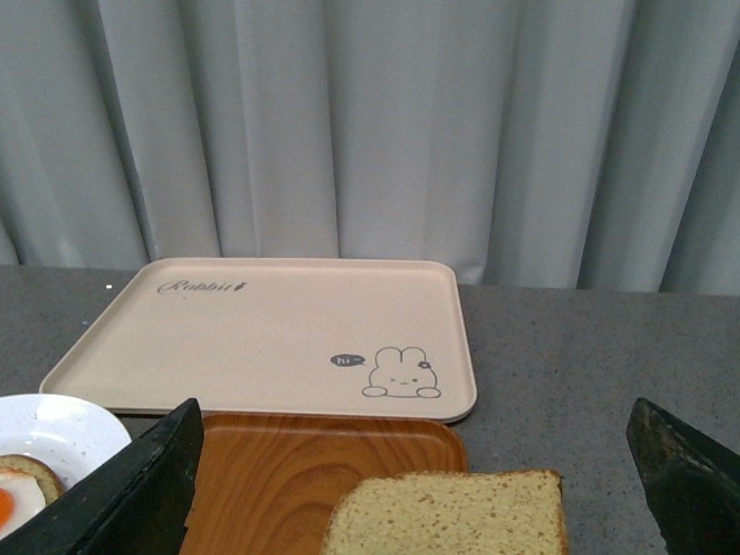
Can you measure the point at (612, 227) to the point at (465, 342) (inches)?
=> 9.8 inches.
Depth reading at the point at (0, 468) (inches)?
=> 13.3 inches.
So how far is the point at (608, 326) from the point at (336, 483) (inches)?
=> 13.4 inches.
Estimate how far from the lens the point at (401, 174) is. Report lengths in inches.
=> 22.7 inches.
